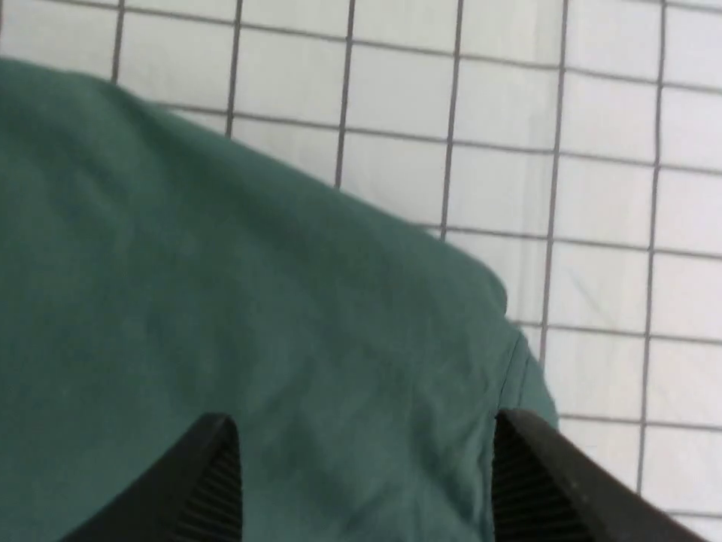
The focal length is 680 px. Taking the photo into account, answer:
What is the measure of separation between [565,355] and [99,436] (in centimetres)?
20.2

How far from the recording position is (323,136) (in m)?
0.295

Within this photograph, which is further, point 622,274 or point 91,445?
point 622,274

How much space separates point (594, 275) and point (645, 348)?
0.040 m

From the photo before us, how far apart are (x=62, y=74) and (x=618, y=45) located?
0.243 metres

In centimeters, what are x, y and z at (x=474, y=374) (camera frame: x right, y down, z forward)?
(5.0, 4.5, 29.8)

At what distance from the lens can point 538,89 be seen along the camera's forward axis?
31.2 centimetres

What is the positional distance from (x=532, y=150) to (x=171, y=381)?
0.610ft

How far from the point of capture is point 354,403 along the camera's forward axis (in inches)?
11.43

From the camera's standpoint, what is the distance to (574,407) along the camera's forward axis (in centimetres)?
30.5

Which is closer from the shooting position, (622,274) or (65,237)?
(65,237)

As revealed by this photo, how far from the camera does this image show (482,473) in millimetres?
296

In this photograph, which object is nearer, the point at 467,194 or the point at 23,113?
the point at 23,113

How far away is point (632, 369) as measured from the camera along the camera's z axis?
31.0 centimetres

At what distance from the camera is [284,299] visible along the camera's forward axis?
28.4 cm

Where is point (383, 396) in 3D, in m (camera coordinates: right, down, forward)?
(0.010, 0.054, 0.292)

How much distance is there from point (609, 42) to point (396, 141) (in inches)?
4.36

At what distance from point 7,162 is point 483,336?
206 mm

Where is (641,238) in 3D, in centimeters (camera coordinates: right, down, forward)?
(12.7, -1.5, 31.4)

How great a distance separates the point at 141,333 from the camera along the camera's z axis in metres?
0.275

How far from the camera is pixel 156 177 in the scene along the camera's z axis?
26.7 cm
